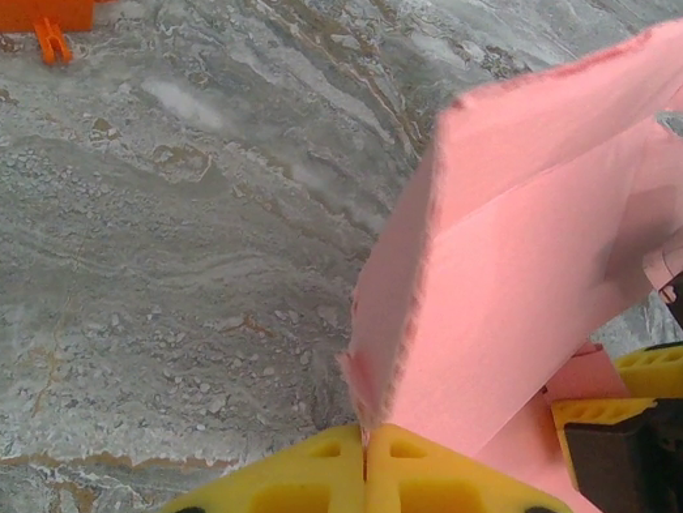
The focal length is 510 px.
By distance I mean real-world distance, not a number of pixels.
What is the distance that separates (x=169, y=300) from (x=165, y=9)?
125 millimetres

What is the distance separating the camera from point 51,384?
16.0 centimetres

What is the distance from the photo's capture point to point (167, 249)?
0.190 meters

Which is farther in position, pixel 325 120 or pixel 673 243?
pixel 325 120

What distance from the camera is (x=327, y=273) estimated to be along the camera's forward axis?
0.219 m

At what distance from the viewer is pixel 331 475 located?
0.071 meters

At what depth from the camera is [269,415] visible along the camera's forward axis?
19.0 cm

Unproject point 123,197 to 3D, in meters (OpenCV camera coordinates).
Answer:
(-0.079, -0.021, 0.187)

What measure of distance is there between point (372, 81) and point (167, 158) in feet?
0.384

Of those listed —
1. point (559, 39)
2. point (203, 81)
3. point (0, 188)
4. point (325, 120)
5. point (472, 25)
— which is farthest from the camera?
point (559, 39)

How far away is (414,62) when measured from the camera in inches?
11.13

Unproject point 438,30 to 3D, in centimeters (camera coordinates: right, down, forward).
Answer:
(5.7, -13.3, 30.1)

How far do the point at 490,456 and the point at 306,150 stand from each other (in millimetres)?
161

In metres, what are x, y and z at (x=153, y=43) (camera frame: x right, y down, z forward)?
(-0.076, -0.087, 0.211)

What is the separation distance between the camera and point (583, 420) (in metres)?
0.212

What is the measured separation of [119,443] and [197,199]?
0.300 ft

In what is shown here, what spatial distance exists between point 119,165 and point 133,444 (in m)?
0.099

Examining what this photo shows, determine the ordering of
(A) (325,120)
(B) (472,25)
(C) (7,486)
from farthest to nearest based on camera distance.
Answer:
(B) (472,25), (A) (325,120), (C) (7,486)

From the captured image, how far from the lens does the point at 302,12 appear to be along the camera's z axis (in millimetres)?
254

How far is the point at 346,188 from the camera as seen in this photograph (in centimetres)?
23.6

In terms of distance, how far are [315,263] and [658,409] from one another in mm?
146

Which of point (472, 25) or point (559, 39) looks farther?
point (559, 39)
